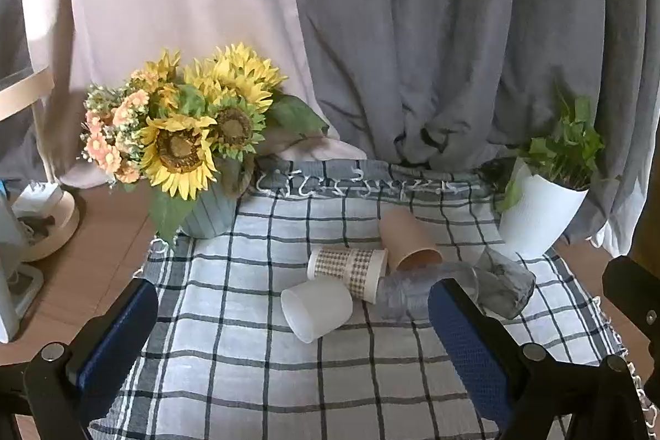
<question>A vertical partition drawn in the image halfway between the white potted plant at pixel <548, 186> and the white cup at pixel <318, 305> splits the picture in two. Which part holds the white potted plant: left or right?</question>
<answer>Right.</answer>
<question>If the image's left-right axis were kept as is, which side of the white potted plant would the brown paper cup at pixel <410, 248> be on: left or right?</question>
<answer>Left.</answer>
